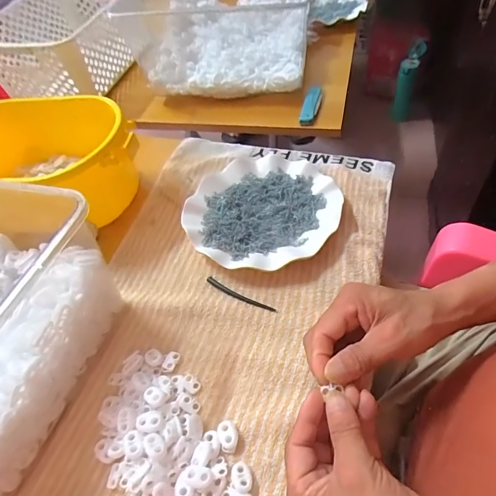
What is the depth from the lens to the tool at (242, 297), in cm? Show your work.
Edges: (206, 279), (274, 313)
Real size parallel to the image plane ≈ 8.2 cm
Apparent size = √((274 - 206)² + (313 - 279)²) = 76 px
Focal length ≈ 370 px
Depth = focal length × real size / apparent size = 370 × 8.2 / 76 = 39.9 cm
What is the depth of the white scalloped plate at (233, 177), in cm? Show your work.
Edges: (181, 213), (341, 213)
Real size parallel to the image plane ≈ 19.5 cm
Apparent size = 341 - 181 = 160 px
Depth = focal length × real size / apparent size = 370 × 19.5 / 160 = 45.1 cm
